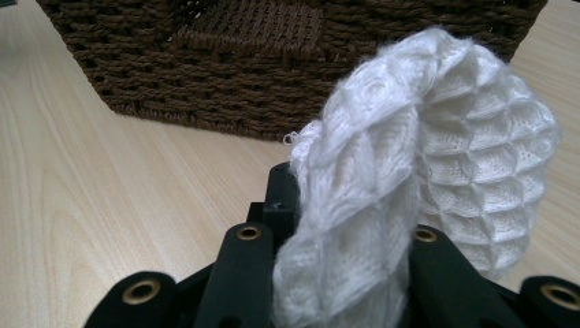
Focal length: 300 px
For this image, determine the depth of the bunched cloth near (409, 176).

2.5 in

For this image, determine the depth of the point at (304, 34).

11.6 in

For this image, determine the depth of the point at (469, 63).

3.0 in

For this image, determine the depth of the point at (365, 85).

2.7 in

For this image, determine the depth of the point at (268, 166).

7.7 in

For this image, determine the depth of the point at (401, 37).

5.9 in

